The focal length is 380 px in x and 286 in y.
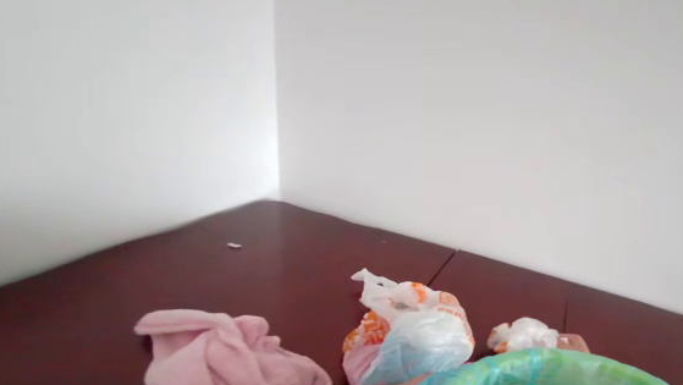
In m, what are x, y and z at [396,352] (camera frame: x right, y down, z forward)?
(0.054, 0.246, 0.411)

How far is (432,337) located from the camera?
0.42 metres

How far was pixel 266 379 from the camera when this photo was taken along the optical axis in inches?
15.15

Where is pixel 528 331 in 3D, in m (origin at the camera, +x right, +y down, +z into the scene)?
(0.234, 0.230, 0.420)

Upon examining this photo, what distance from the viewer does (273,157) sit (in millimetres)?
1101

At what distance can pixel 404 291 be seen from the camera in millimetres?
565

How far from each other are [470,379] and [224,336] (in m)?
0.31

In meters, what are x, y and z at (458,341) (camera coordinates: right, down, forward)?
(0.137, 0.244, 0.427)

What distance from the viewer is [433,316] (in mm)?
447

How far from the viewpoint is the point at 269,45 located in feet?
3.23

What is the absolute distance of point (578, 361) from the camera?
0.26 meters

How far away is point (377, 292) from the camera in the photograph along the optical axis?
21.77 inches

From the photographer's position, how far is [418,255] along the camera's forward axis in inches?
32.64

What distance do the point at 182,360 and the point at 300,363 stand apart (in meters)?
0.12
